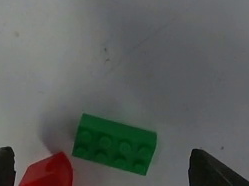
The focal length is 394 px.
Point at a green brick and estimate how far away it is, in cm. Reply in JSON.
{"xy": [115, 144], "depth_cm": 15.7}
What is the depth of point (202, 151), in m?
0.140
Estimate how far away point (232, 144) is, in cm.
15.8
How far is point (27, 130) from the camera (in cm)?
16.7
